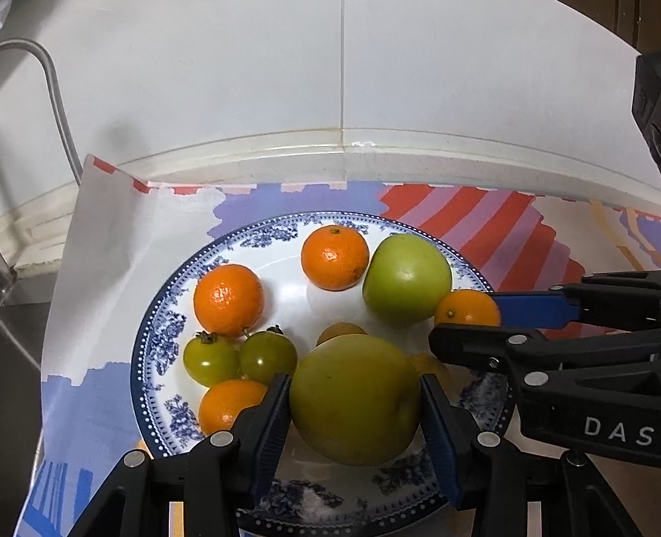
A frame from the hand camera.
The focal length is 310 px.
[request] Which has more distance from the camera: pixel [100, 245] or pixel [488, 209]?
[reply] pixel [488, 209]
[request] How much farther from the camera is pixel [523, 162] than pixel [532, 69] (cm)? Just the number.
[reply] 6.5
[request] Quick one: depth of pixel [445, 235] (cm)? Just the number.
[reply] 24.0
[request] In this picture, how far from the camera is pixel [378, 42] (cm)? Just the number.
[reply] 21.4
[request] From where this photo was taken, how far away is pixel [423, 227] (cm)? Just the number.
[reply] 24.8
